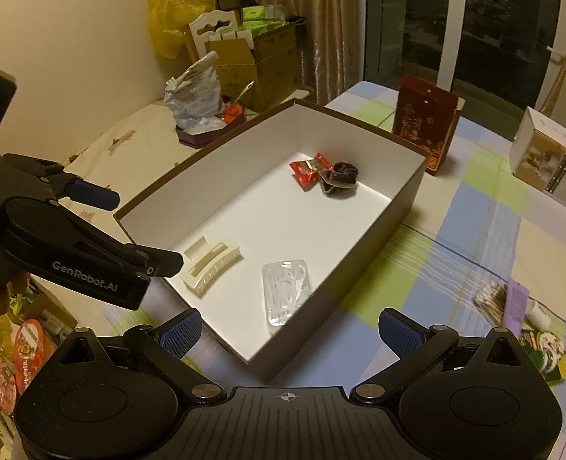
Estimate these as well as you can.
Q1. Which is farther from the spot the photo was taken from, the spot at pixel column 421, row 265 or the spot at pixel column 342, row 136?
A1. The spot at pixel column 342, row 136.

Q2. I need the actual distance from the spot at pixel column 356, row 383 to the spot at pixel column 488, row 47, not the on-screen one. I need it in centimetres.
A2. Approx. 312.1 centimeters.

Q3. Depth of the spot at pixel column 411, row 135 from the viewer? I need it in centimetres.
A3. Approx. 45.0 centimeters.

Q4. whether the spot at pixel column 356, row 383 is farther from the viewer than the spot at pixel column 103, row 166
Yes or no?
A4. No.

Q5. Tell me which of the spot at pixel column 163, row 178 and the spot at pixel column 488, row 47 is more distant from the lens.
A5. The spot at pixel column 488, row 47.

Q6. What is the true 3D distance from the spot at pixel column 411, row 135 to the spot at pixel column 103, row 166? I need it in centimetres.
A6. Approx. 126.9 centimeters.

